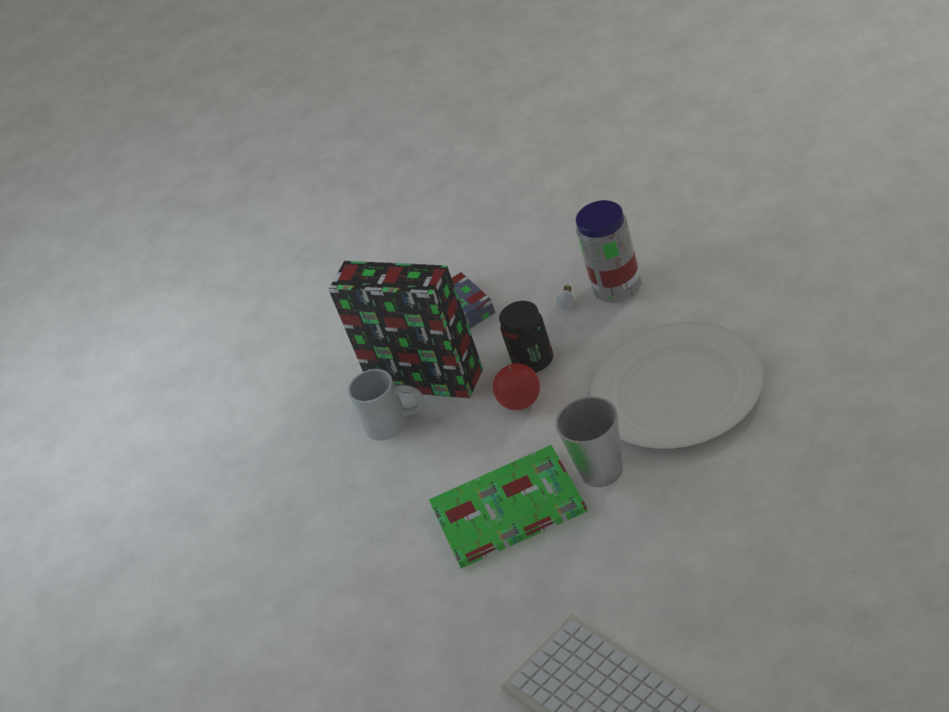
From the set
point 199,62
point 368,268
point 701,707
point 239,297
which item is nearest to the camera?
point 701,707

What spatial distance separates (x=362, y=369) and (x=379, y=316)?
0.425 ft

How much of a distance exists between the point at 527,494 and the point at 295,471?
36.5 centimetres

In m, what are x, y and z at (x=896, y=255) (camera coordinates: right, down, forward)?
(0.606, -0.145, 2.353)

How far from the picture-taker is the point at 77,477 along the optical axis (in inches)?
96.58

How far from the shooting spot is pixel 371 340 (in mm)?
2340

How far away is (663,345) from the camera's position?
232.8cm

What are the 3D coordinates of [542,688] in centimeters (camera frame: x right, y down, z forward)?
(8.2, 39.8, 195.9)

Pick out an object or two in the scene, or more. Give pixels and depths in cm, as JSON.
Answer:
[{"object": "bulb", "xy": [565, 298], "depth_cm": 242.8}, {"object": "book", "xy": [507, 505], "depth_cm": 218.1}]

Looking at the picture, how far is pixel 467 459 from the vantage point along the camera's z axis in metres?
2.278

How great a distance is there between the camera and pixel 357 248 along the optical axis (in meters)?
2.677

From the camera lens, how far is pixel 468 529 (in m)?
2.168

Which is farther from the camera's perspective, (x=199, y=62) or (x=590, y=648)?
(x=199, y=62)

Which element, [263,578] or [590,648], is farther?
[263,578]

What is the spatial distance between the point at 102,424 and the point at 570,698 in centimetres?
95.3

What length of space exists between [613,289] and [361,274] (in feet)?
1.244

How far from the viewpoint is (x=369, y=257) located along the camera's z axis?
265.3cm

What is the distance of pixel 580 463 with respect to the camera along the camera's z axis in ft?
7.053
